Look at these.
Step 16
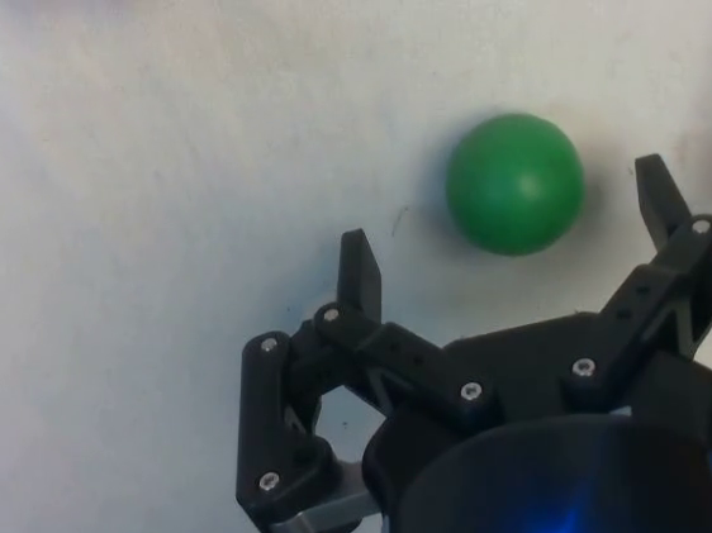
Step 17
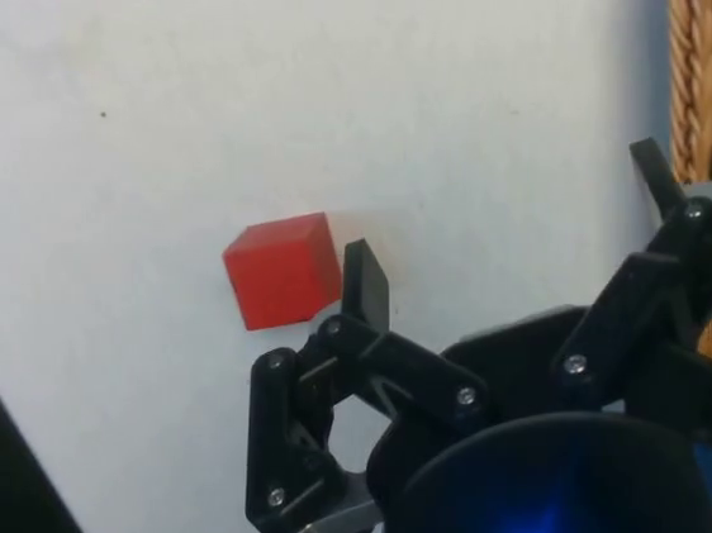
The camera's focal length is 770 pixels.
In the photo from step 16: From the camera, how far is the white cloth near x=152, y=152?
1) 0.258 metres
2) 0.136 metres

1) 0.258 metres

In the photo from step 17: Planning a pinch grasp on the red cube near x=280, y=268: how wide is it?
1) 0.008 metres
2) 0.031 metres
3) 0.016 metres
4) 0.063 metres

4) 0.063 metres

